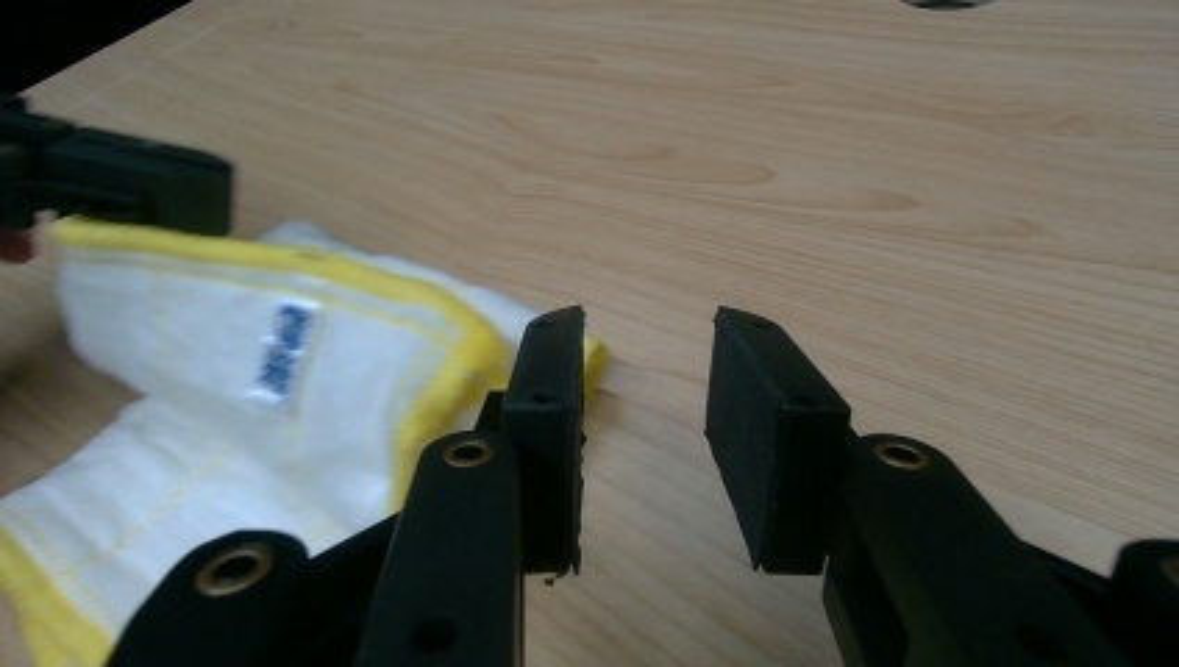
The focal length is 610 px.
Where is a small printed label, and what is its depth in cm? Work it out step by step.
Position in the image: (285, 346)
Opposite edges: (266, 402), (297, 303)
Span in pixels = √((297 − 266)² + (402 − 303)²) = 104 px
Real span ≈ 2.7 cm
Distance from the camera = focal length × real span ÷ span in pixels = 610 × 2.7 ÷ 104 = 15.8 cm
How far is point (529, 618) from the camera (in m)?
0.140
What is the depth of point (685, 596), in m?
0.137
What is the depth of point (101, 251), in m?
0.161
